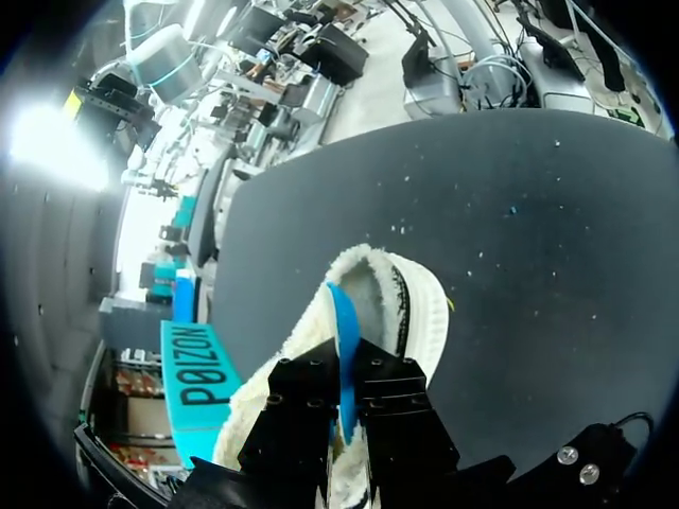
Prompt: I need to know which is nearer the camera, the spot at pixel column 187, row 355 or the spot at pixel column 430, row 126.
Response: the spot at pixel column 430, row 126

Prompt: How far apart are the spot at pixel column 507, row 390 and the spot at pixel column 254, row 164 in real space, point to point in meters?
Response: roughly 3.256 meters

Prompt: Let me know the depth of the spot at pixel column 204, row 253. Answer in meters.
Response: roughly 1.032 meters

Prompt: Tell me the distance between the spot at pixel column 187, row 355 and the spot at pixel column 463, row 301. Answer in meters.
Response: roughly 0.497 meters

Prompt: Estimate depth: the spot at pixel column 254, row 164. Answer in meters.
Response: roughly 2.700 meters

